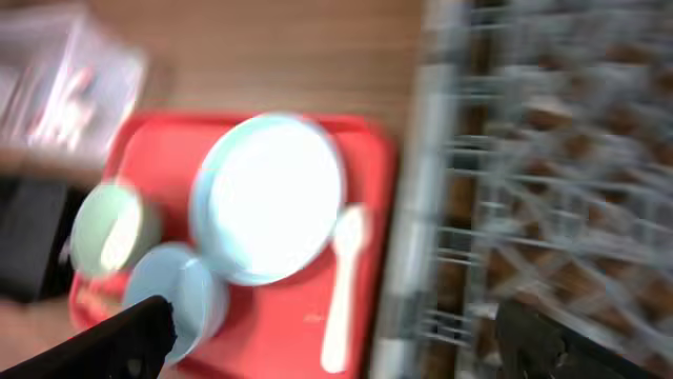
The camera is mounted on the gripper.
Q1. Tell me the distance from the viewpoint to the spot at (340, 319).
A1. It's roughly 31.9 centimetres from the lens.

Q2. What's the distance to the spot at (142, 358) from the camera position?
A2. It's roughly 8.2 centimetres from the lens.

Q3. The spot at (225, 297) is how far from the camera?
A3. Looks like 36.8 centimetres.

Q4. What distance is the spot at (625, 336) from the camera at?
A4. Around 24.6 centimetres.

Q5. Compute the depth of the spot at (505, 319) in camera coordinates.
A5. The spot at (505, 319) sits about 9.0 centimetres away.

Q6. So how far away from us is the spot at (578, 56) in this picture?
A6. About 28.8 centimetres from the camera.

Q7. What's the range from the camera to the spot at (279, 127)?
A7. Maybe 38.5 centimetres.

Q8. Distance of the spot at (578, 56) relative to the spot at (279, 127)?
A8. Somewhere around 29.0 centimetres.

